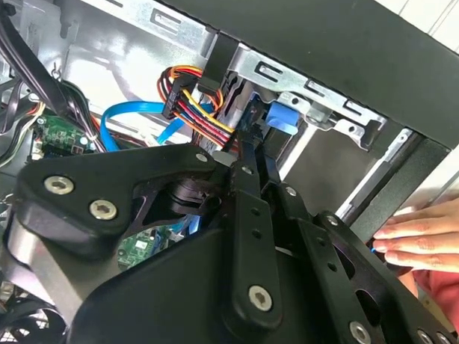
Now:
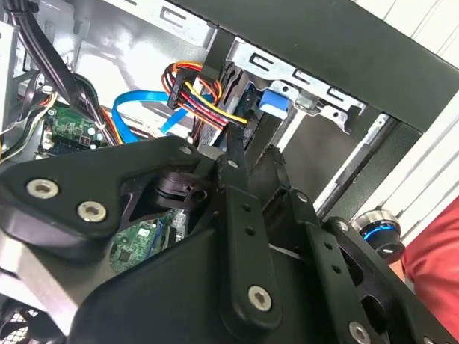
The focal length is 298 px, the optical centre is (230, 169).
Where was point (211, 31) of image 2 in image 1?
[211, 36]
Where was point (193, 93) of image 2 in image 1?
[192, 103]
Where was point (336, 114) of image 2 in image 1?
[351, 129]
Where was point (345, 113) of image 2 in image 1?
[363, 127]
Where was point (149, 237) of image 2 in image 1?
[146, 249]
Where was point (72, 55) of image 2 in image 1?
[60, 61]
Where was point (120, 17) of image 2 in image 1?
[113, 19]
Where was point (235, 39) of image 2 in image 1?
[239, 45]
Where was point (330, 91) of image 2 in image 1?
[346, 104]
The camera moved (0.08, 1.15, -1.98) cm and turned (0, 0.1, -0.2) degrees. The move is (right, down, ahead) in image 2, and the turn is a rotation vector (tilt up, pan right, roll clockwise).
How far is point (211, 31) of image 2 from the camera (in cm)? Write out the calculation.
Same point in image 1: (211, 36)
Lens distortion: small
Corrected for the turn = (211, 36) rotated by (0, -0.1, 0.2) degrees = (211, 36)
Parallax in y = 36 − 31 = 5 px, too small to triangulate
Depth ≈ 14.1 cm
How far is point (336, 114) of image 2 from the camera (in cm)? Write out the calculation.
Same point in image 1: (351, 129)
Lens distortion: small
Corrected for the turn = (351, 129) rotated by (0, -0.1, 0.2) degrees = (351, 129)
Parallax in x = 351 − 336 = 15 px
Pixels from centre = 351 − 230 = 121 px
Depth = (focal length × move right − pixels from centre × move ahead) / parallax = (298 × 0.08 − 121 × (-1.98)) / 15 = (23.84 − (-239.58)) / 15 = 263.42 / 15 = 17.6 cm
